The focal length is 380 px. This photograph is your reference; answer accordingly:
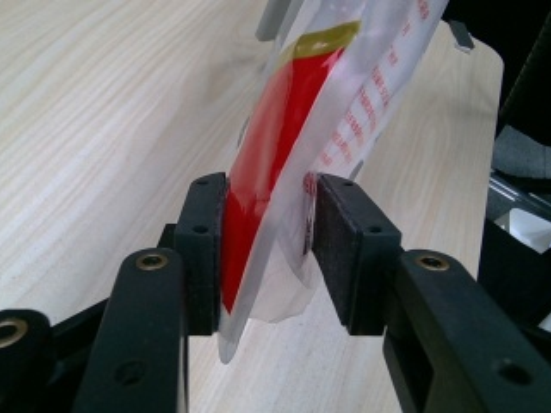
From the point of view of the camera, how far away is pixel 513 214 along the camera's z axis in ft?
3.782

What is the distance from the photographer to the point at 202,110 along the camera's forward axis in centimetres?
28.3

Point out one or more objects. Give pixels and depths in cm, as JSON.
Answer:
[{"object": "pouch", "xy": [288, 155], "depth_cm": 9.7}]

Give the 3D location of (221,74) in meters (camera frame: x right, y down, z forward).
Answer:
(-0.045, -0.109, 0.307)

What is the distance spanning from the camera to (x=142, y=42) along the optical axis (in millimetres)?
298

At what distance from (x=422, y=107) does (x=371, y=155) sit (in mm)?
99

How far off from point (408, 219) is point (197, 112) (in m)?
0.182

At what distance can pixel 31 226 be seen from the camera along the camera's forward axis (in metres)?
0.204

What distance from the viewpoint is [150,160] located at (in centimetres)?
24.8

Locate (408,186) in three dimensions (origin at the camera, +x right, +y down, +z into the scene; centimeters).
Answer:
(10.8, -1.6, 31.3)

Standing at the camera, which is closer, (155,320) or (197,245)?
(155,320)

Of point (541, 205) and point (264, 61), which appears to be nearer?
point (264, 61)

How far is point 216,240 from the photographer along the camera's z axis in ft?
0.269

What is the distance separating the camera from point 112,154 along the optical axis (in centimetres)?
24.2

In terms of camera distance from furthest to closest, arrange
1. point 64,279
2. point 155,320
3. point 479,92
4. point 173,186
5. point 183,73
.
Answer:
point 479,92
point 183,73
point 173,186
point 64,279
point 155,320

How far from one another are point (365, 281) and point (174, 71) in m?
0.266

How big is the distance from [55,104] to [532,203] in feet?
4.799

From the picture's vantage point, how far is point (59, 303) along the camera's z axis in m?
0.191
